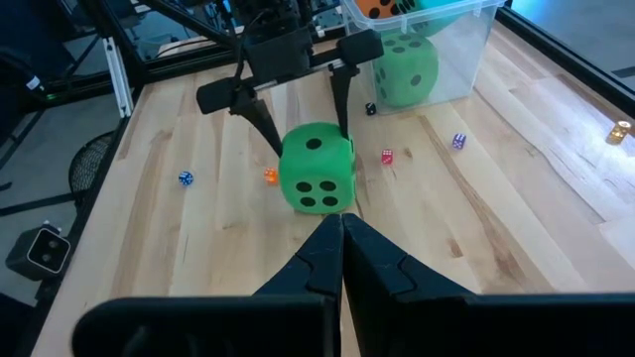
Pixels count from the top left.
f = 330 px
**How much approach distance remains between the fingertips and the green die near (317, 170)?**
0.215 m.

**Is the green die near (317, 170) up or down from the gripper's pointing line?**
Down.

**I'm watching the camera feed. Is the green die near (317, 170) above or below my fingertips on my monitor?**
Above.

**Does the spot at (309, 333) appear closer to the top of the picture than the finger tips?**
No.

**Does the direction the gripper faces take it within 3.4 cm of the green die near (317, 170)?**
No.

